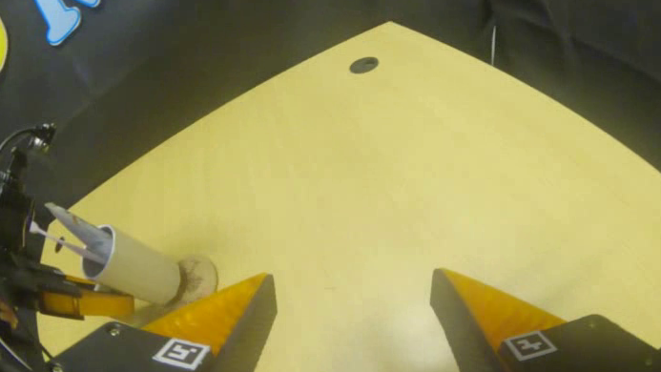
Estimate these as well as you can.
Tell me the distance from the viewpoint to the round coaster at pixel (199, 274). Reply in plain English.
Approximately 32.9 cm.
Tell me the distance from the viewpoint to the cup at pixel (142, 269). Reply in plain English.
Approximately 26.4 cm.
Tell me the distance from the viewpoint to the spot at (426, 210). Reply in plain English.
Approximately 27.7 cm.
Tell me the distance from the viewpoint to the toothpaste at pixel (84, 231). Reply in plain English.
Approximately 22.3 cm.
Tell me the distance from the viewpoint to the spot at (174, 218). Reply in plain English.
Approximately 41.8 cm.
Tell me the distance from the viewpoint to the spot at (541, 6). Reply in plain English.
Approximately 34.0 cm.
